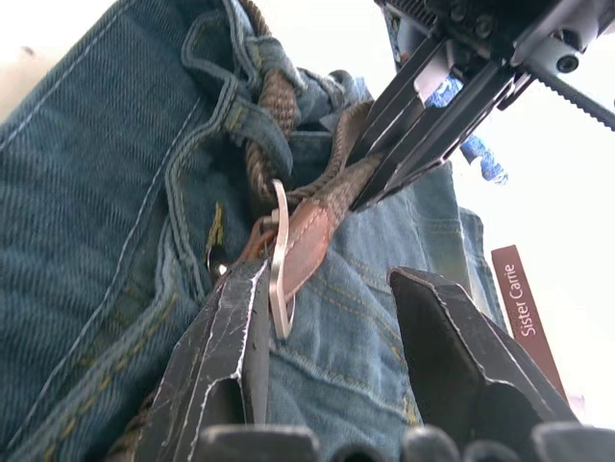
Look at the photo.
Of the surface at (343, 180) and the silver buckle at (279, 260), the camera is farther from the surface at (343, 180).
The estimated depth of the surface at (434, 343) from the camera is 7.3 centimeters.
The surface at (145, 221) sits 10.1 centimeters from the camera.
The range from the camera to the surface at (68, 178) is 8.9 centimeters.
